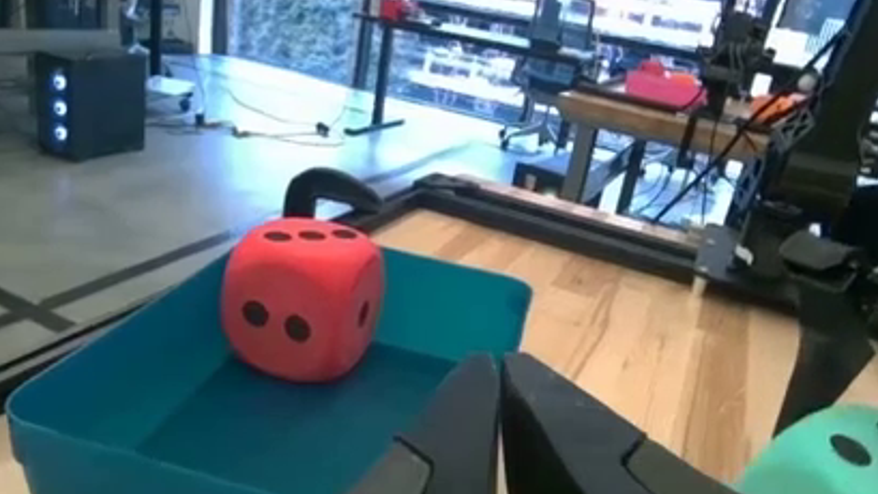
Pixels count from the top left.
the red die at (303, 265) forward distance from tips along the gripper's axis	27cm.
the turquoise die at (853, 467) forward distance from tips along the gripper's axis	15cm.
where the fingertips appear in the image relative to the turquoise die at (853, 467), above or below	Above.
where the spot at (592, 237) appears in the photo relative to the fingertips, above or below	Above.
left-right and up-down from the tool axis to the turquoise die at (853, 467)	Right 16cm, down 13cm.
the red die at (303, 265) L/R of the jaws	Left.
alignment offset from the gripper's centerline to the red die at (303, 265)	Left 9cm, down 8cm.
